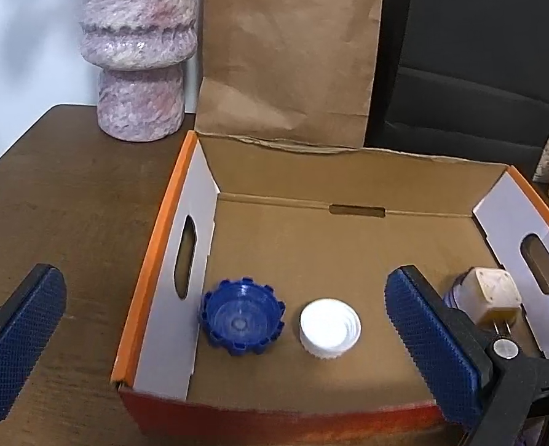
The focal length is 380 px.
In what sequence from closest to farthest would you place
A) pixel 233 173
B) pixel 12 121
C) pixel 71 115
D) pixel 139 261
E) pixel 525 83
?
pixel 139 261
pixel 233 173
pixel 525 83
pixel 71 115
pixel 12 121

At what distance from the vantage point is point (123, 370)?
14.3cm

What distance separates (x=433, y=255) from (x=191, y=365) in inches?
9.17

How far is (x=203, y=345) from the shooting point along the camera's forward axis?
0.235 m

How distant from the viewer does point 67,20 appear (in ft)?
1.310

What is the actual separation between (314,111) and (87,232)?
0.900ft

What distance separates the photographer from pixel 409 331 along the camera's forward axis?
9.7 cm

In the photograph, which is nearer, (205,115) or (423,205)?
(423,205)

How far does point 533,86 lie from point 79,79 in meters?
0.608

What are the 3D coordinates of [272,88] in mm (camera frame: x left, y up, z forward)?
(1, 151, 409)

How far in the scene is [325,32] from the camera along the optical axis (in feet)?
1.210

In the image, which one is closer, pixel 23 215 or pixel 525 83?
pixel 23 215

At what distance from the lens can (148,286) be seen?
181mm

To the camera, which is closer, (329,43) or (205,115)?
(329,43)

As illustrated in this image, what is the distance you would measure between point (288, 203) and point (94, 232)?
0.177 meters

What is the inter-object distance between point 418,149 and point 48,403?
425 millimetres

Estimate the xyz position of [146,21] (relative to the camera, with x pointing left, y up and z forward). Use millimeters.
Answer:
(119, 188, 306)

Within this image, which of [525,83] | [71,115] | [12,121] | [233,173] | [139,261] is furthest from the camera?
[12,121]

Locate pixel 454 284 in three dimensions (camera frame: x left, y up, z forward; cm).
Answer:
(-14.7, -5.5, 28.5)

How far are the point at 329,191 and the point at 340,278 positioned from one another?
91 mm

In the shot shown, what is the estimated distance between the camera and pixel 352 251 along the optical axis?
32.4 cm

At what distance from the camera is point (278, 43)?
1.242 feet

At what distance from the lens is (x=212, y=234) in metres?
0.308
